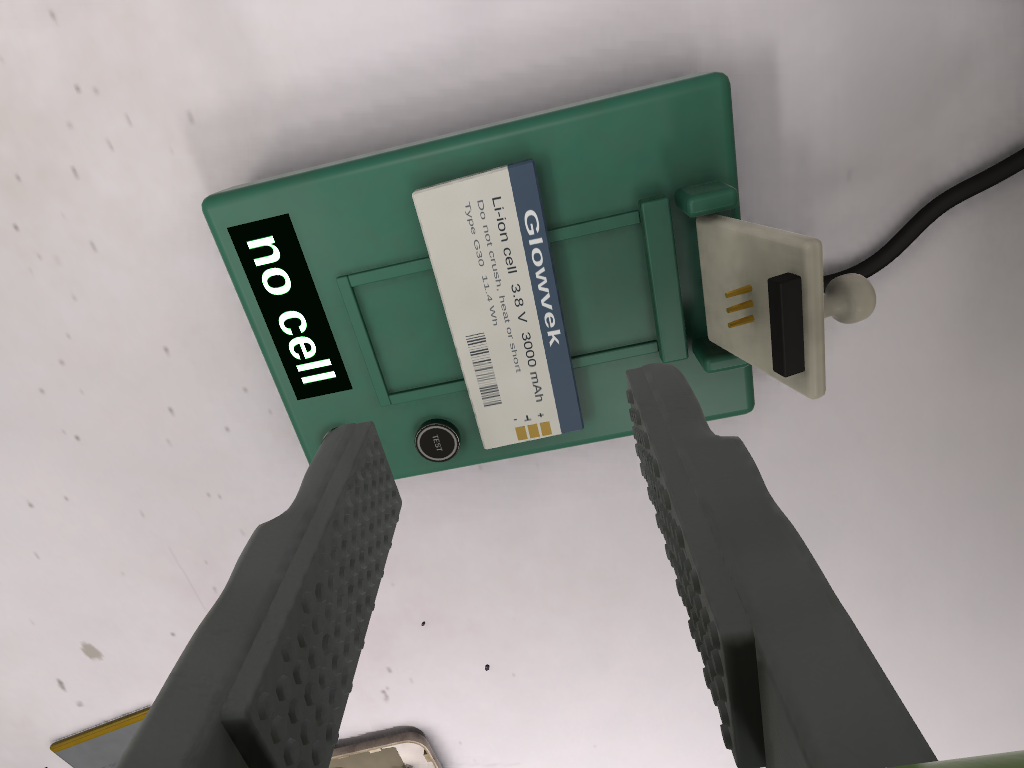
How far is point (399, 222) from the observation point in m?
0.195

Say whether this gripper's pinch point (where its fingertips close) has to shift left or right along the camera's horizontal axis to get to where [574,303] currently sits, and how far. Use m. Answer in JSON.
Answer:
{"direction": "right", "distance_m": 0.021}

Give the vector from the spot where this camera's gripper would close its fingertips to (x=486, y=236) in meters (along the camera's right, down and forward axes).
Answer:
(-0.007, -0.051, 0.044)

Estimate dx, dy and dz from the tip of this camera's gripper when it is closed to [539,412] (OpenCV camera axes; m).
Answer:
(0.010, 0.002, 0.069)

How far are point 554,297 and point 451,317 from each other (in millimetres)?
32

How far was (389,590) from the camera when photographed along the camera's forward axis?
0.296 m

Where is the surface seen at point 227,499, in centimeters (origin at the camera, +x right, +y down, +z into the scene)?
(-12.2, 4.9, 27.6)

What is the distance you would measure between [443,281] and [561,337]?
1.60 inches

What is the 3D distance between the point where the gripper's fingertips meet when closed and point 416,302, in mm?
75

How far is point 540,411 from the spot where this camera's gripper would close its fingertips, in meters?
0.069

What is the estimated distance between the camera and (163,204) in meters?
0.223

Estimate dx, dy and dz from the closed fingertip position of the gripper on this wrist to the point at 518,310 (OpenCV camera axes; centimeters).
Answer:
(0.3, -3.1, 5.4)

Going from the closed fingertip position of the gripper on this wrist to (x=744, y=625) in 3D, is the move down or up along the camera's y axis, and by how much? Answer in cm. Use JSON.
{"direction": "down", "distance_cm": 1.8}

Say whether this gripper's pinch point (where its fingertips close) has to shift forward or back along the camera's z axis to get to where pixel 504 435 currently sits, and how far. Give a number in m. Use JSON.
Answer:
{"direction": "forward", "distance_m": 0.072}

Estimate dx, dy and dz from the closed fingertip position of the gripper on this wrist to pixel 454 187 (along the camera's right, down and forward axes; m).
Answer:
(-0.016, -0.064, 0.038)

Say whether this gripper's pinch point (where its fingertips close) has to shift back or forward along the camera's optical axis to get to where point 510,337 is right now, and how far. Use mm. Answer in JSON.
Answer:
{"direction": "forward", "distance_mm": 57}

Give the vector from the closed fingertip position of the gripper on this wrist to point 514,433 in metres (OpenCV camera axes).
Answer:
(0.002, 0.009, 0.072)

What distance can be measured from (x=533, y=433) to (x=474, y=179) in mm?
84

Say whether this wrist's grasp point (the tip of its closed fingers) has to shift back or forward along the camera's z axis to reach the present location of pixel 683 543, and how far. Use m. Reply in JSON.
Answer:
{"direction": "back", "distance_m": 0.061}

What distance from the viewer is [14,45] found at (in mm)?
203
